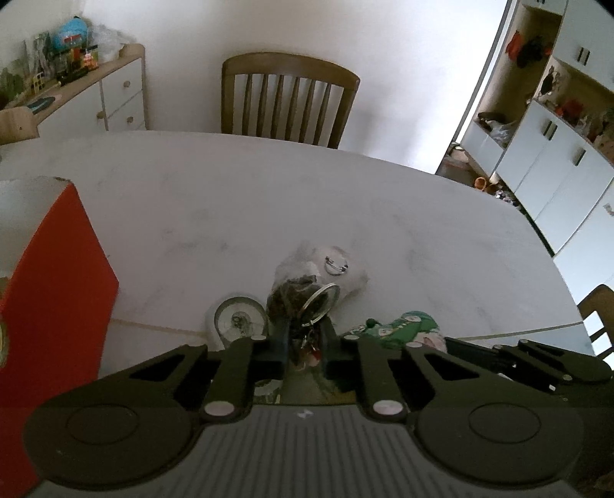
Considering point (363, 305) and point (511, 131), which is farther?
point (511, 131)

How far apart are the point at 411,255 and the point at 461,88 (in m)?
1.02

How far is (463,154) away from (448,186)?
2524 millimetres

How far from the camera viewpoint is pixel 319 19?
70.4 cm

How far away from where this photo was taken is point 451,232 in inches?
13.16

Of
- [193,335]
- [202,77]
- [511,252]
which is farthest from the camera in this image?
[202,77]

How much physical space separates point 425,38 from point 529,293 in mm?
938

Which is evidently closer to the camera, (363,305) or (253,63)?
(363,305)

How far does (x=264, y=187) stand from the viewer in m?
0.32

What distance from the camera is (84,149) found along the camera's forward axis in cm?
31.7

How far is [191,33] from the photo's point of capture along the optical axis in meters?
0.69

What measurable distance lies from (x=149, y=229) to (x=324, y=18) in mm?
899

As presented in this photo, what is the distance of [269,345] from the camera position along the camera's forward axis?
9.6 centimetres

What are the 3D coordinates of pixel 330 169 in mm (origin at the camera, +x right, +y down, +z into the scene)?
(35, -113, 368)

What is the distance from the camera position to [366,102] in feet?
3.13

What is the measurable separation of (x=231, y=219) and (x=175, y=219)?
0.06 meters

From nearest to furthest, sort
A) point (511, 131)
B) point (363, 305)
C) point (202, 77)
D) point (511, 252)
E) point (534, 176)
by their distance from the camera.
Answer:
point (363, 305)
point (511, 252)
point (202, 77)
point (534, 176)
point (511, 131)

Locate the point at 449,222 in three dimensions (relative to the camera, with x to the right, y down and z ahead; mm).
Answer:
(194, -43, 348)

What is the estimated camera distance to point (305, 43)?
77.1 cm

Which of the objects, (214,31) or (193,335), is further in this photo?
(214,31)

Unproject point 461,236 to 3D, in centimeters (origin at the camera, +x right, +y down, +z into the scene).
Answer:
(20.6, -2.4, 33.5)

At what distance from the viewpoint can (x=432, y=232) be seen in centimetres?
32.4

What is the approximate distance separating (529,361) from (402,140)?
44.46 inches
